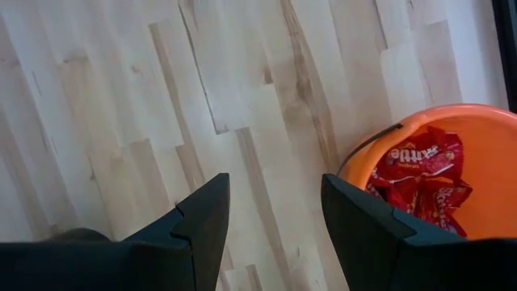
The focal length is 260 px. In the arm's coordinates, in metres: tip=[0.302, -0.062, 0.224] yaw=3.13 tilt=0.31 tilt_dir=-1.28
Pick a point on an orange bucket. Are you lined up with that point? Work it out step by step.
Orange bucket: at (483, 124)
Where the gripper would land: (282, 146)
Error right in the image ≈ 0.163 m
Error up in the image ≈ 0.028 m
Image right, in the arm's axes = (cos(yaw), sin(yaw)) = (cos(3.13), sin(3.13)) = (-1.000, 0.012)
Image up, in the arm's axes = (-sin(yaw), cos(yaw)) = (-0.012, -1.000)
Move = error right * image right + error up * image up = 0.163 * (-1.000, 0.012) + 0.028 * (-0.012, -1.000) = (-0.163, -0.026) m
Goal = tip + move = (0.302, -0.062) + (-0.163, -0.026) = (0.139, -0.088) m
Length of the move = sqrt((-0.163)^2 + (-0.026)^2) = 0.165 m
Lined up (within 0.02 m)? 0.165 >= 0.02, so no
